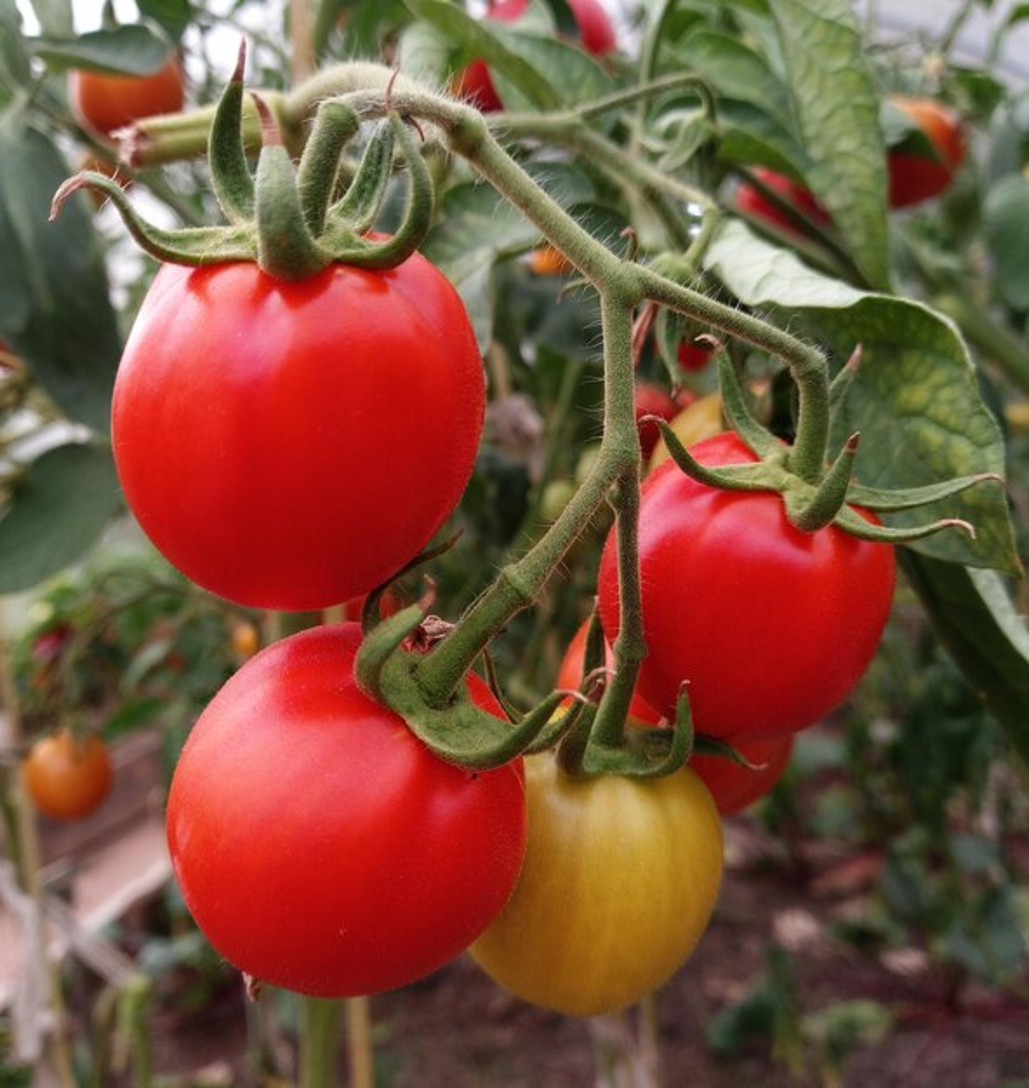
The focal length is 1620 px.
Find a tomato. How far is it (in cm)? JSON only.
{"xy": [334, 829], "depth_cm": 22.1}
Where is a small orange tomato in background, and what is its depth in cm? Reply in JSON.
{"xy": [68, 774], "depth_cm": 75.5}
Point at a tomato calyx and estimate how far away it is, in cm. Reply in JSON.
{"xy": [291, 193], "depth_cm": 20.7}
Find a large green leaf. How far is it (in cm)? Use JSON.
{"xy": [890, 390], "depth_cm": 26.3}
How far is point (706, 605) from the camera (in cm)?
24.9
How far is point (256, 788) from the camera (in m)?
0.223
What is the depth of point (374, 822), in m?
0.222
